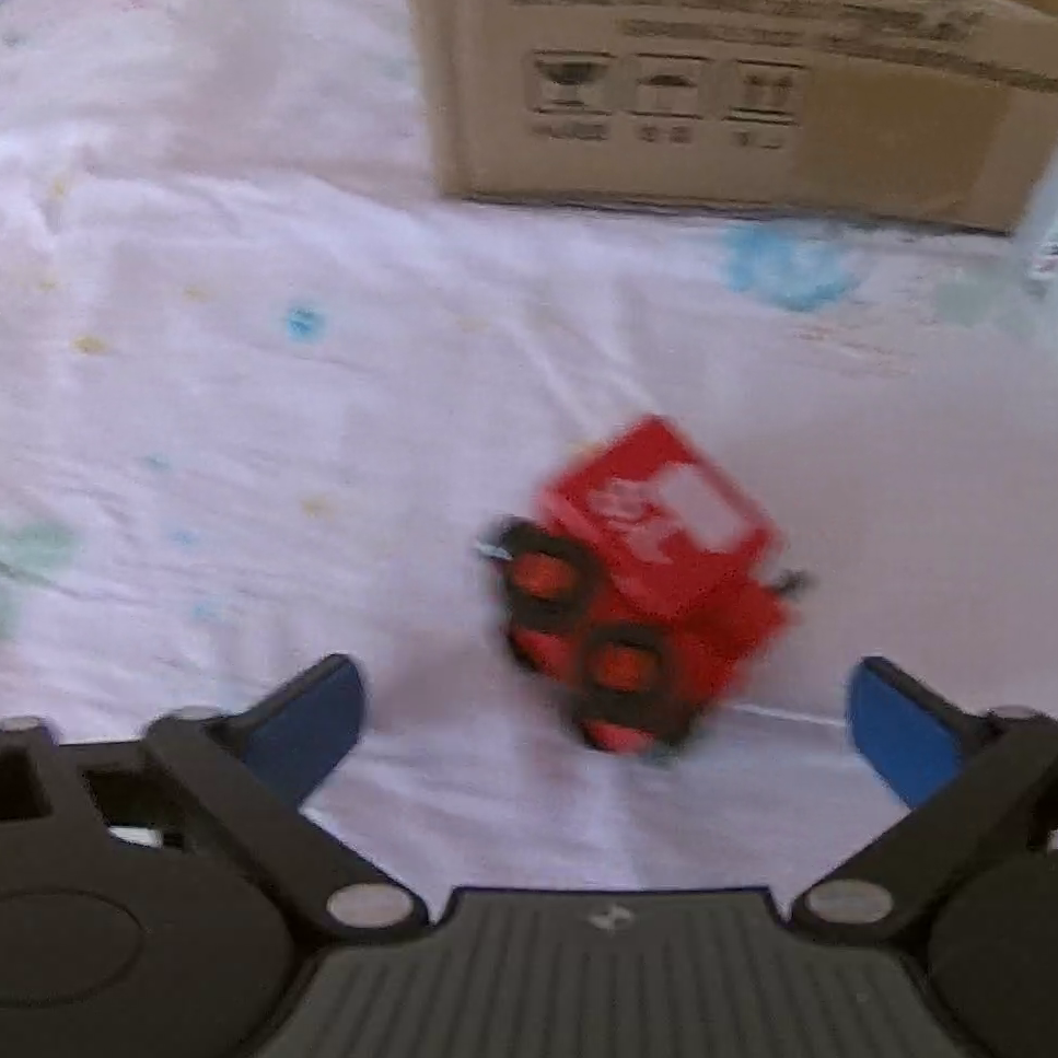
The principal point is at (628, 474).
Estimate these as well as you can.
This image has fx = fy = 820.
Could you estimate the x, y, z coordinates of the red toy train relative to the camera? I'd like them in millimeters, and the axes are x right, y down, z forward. (4, 20, 136)
